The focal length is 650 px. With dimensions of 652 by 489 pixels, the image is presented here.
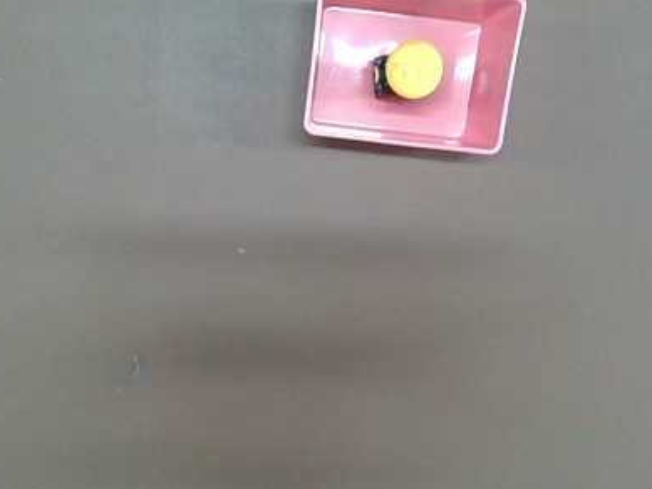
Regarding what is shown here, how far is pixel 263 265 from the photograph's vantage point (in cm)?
55.5

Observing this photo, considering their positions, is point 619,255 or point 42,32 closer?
point 42,32

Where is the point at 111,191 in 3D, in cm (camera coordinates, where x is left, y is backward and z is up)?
(17.9, -53.2, 4.4)

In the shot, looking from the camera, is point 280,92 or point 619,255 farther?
point 619,255

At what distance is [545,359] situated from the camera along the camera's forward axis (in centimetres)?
59.5

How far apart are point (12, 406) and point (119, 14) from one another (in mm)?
351

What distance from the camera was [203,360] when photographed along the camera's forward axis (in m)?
0.565

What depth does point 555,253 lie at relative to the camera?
1.897 feet

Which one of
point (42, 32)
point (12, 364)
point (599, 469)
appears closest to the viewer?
point (42, 32)

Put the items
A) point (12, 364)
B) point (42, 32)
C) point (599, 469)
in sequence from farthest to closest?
point (599, 469) → point (12, 364) → point (42, 32)

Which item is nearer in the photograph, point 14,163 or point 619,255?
point 14,163

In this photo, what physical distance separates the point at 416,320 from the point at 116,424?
0.286m

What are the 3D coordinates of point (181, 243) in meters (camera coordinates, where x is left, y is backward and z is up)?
(0.123, -0.545, 0.000)

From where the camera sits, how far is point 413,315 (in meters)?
0.576

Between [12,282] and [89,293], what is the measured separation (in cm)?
6.7

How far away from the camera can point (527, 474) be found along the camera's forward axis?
615 millimetres

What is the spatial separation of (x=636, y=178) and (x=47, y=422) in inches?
21.98

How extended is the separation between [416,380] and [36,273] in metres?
0.348

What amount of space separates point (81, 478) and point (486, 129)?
467 millimetres

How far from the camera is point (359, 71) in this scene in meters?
0.534

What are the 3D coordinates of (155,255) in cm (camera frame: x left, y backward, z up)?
(14.6, -54.5, -1.0)

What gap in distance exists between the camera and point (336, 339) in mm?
573

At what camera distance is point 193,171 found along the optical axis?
535 mm
